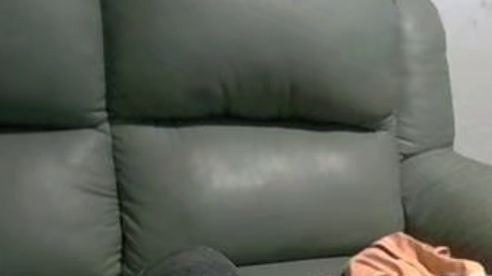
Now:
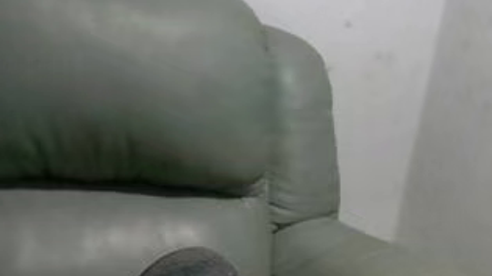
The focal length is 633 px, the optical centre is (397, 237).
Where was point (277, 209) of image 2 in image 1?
[403, 142]
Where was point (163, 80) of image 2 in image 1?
[316, 32]
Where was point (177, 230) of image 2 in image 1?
[326, 158]
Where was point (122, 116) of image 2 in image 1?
[286, 63]
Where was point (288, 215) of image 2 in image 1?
[412, 147]
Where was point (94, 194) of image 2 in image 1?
[264, 129]
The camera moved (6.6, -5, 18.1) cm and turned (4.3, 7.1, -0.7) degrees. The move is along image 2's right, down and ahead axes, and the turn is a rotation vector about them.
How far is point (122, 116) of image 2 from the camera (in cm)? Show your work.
In image 1: (286, 63)
Lens distortion: small
Without the rotation = (286, 63) rotated by (-4.3, -7.1, 0.7) degrees = (208, 107)
Parallax in x = 208 - 122 = 86 px
Pixels from centre = 208 - 397 = -189 px
Depth = (focal length * move right - pixels from centre * move ahead) / parallax = (633 * 6.6 - (-189) * 18.1) / 86 = (4177.8 - (-3420.9)) / 86 = 7598.7 / 86 = 88.4 cm
